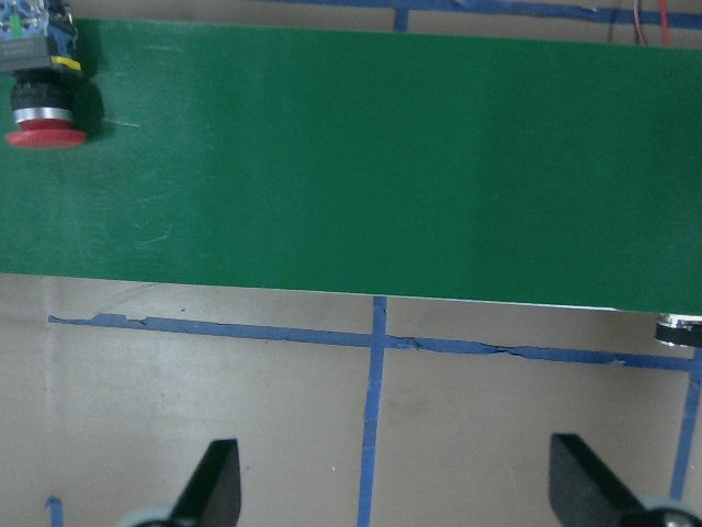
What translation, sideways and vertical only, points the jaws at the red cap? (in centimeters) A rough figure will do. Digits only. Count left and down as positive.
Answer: [19, -12]
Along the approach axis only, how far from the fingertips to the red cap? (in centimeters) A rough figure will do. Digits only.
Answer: 13
